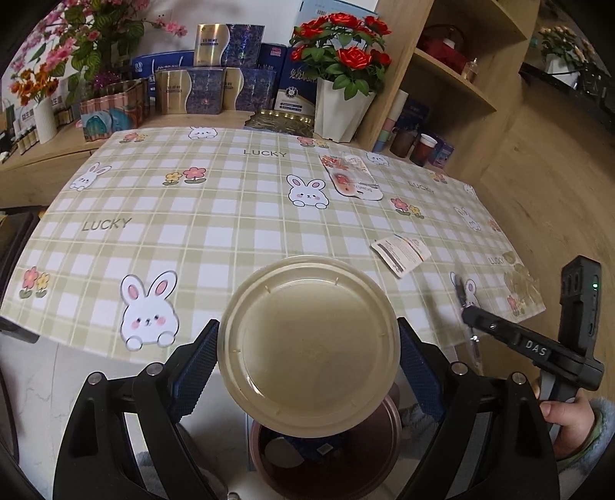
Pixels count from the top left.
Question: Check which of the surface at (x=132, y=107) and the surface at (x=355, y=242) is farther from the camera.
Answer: The surface at (x=132, y=107).

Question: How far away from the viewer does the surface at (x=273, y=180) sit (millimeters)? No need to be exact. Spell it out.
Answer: Four hundred eight millimetres.

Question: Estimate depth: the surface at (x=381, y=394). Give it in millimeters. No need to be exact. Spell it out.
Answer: Ninety-two millimetres.

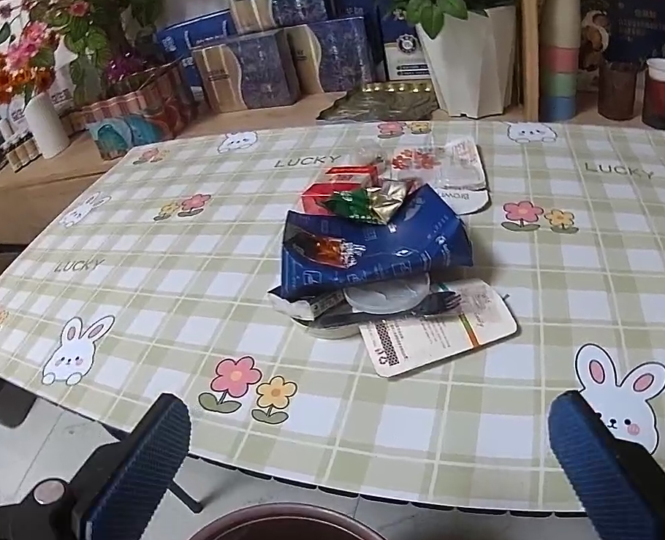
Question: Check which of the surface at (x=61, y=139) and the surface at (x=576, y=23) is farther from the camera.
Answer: The surface at (x=61, y=139).

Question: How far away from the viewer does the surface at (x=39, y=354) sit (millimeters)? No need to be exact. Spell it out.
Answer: Four hundred ten millimetres.

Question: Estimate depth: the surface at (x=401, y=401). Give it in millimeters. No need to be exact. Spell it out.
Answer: Two hundred ninety-six millimetres.

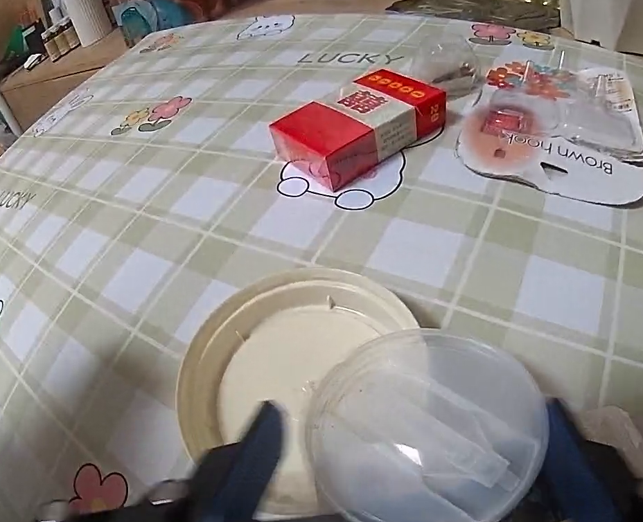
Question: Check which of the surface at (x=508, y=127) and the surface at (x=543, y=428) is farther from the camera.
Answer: The surface at (x=508, y=127).

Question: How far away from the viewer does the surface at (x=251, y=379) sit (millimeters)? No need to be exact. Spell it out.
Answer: One hundred sixty-one millimetres.

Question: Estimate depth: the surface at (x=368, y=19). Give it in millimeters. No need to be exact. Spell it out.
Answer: Four hundred eight millimetres.

